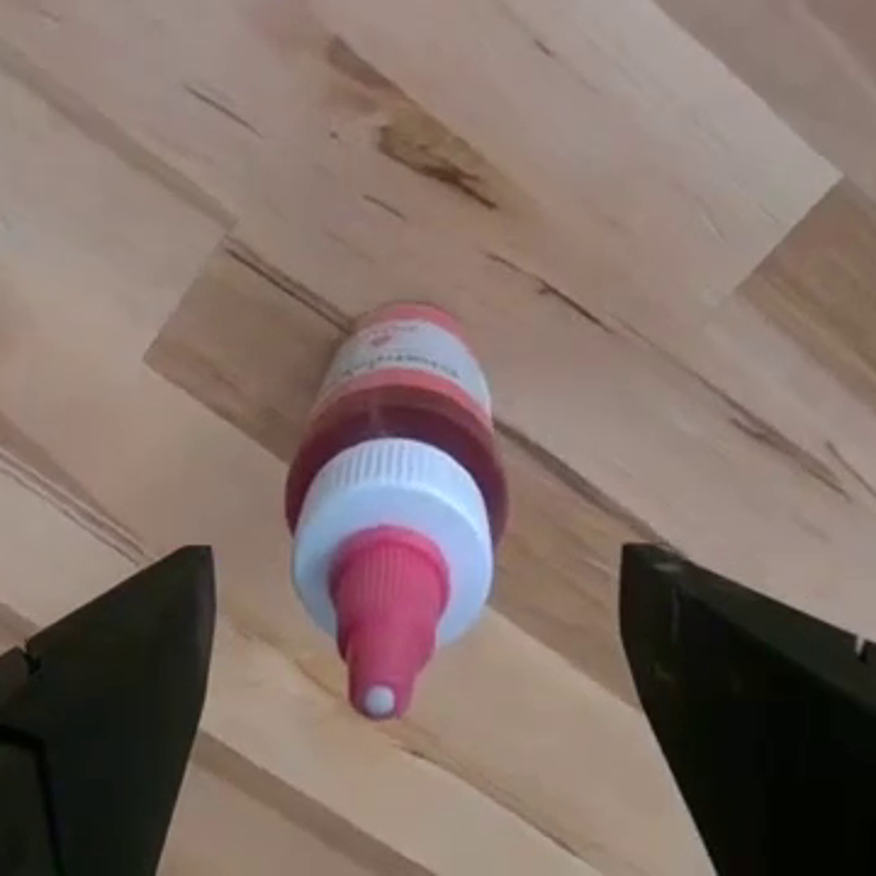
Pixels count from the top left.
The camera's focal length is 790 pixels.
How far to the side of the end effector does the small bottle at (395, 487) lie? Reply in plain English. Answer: Should be 0.5 cm to the left.
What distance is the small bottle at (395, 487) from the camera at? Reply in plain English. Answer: Approximately 10.4 cm.
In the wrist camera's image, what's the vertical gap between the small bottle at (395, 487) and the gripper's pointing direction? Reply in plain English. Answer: Go 1.3 cm up.
